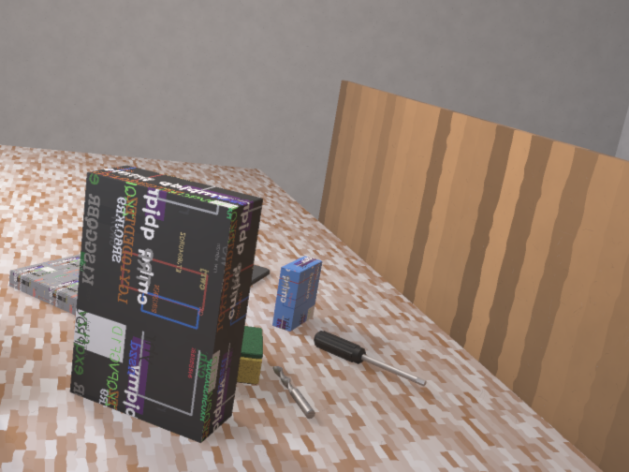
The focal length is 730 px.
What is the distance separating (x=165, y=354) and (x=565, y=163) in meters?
0.72

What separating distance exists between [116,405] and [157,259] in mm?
155

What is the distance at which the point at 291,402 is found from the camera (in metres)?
0.76

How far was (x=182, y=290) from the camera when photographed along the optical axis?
0.63 metres

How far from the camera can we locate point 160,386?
2.155 feet

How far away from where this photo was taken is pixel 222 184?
5.647 feet

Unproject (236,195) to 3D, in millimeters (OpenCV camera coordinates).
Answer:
(-69, -36, 646)

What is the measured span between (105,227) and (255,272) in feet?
1.59

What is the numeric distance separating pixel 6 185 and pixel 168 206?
92.0 cm

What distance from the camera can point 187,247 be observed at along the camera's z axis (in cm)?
61.9

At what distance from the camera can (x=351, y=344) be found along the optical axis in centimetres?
87.6

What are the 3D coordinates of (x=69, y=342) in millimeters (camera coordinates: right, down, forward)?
(-273, 119, 802)

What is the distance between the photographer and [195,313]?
629mm

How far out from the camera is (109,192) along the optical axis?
63.7 cm

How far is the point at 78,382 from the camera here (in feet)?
2.27

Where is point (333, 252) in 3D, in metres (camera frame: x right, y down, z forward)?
(0.034, 0.029, 1.320)

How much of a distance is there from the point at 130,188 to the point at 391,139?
3.676 feet

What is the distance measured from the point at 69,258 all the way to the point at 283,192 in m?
0.80
